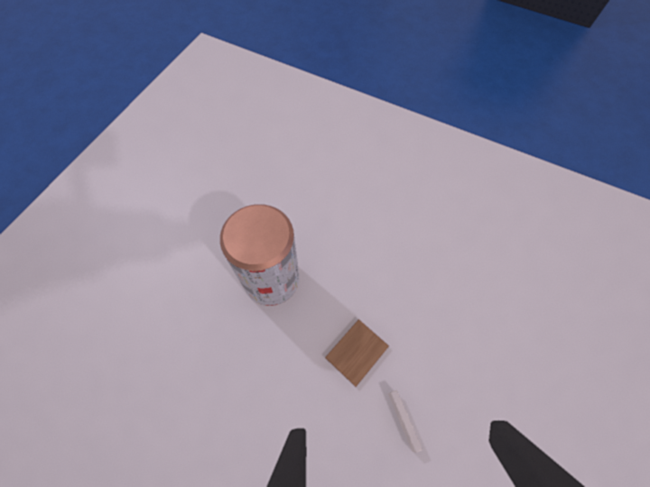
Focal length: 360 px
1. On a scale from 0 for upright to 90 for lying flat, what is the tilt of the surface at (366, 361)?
90 degrees
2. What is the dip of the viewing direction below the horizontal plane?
65 degrees
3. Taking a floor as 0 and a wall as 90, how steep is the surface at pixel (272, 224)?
0 degrees
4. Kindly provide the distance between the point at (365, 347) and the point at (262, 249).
166 millimetres
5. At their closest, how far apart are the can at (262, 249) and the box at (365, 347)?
74 millimetres
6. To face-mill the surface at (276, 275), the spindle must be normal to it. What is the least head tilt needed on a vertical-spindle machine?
90 degrees
